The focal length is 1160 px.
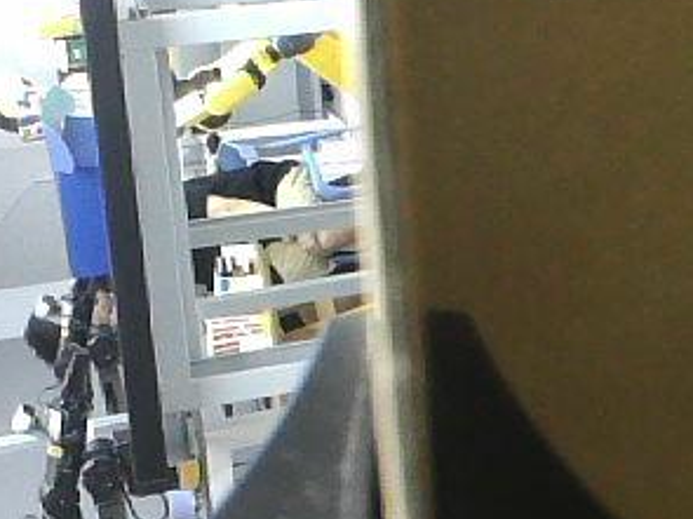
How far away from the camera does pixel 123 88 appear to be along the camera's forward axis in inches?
59.75

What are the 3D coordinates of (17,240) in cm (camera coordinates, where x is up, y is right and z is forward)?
(8.9, -141.2, 511.1)

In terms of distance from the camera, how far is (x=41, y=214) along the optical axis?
5.092 m

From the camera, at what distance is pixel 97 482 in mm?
1903

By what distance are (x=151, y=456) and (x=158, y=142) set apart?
46.2cm

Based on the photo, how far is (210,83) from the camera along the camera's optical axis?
10.106 ft

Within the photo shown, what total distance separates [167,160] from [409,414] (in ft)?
4.933

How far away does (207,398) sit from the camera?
68.39 inches

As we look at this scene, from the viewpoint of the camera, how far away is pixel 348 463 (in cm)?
9.0

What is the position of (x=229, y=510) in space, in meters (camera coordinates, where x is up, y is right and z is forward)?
(-0.017, -0.008, 0.085)

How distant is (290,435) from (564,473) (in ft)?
0.070

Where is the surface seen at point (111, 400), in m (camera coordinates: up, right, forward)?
(-0.223, -0.378, 1.954)

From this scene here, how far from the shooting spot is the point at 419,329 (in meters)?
0.112

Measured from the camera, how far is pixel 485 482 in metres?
0.087

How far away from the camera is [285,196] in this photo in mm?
3443
